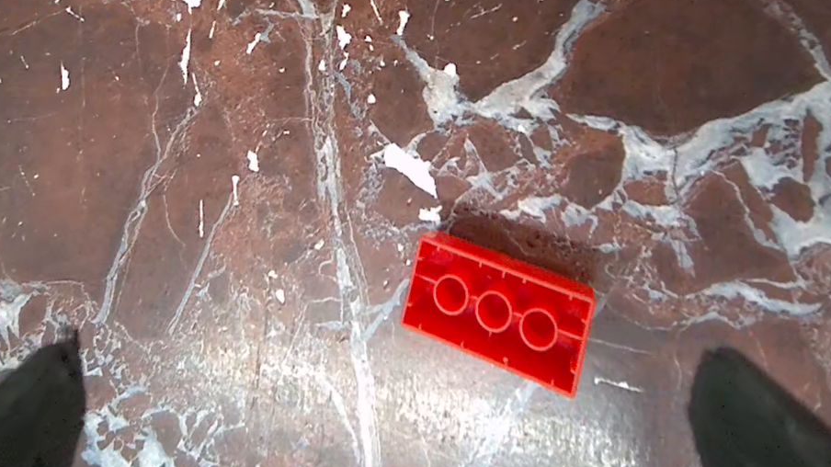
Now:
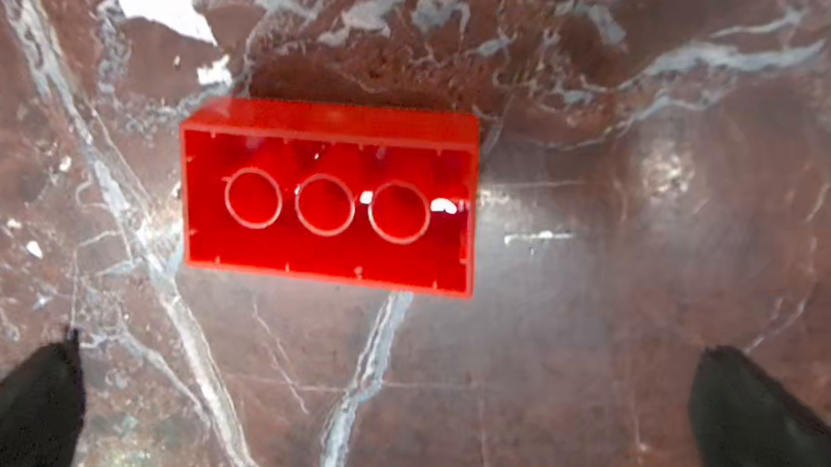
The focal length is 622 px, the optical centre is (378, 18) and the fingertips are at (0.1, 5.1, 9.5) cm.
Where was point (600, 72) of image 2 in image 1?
[674, 283]
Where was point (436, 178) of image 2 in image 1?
[563, 315]
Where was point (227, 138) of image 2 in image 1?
[444, 253]
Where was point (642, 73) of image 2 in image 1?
[701, 291]
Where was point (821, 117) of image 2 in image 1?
[817, 355]
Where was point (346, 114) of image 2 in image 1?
[513, 261]
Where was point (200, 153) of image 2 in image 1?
[427, 256]
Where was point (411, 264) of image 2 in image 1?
[539, 365]
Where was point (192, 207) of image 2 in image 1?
[412, 289]
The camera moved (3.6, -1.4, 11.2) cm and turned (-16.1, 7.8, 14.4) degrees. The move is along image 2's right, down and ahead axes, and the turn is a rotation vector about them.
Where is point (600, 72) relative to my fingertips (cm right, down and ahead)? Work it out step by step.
Same point in image 1: (674, 283)
Lens distortion: small, but non-square pixels can throw off triangulation
Depth ≈ 14.1 cm
Right of the camera = (x − centre x) × depth ÷ focal length = (600 − 378) × 14.1 ÷ 622 = 5.0 cm
Down from the camera = (y − centre y) × depth ÷ focal length = (72 − 18) × 14.1 ÷ 622 = 1.2 cm
Offset = (right, down, depth) − fingertips = (5.0, 1.2, 14.1) − (0.1, 5.1, 9.5) = (4.9, -3.9, 4.6) cm
Between the fingers? no
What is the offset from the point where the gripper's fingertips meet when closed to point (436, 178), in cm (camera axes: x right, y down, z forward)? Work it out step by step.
Same point in image 1: (563, 315)
Lens distortion: small, but non-square pixels can throw off triangulation
Depth ≈ 13.0 cm
Right of the camera ≈ 1.2 cm
Down from the camera ≈ 3.1 cm
Offset = (right, down, depth) − fingertips = (1.2, 3.1, 13.0) − (0.1, 5.1, 9.5) = (1.1, -2.0, 3.5) cm
Between the fingers? no
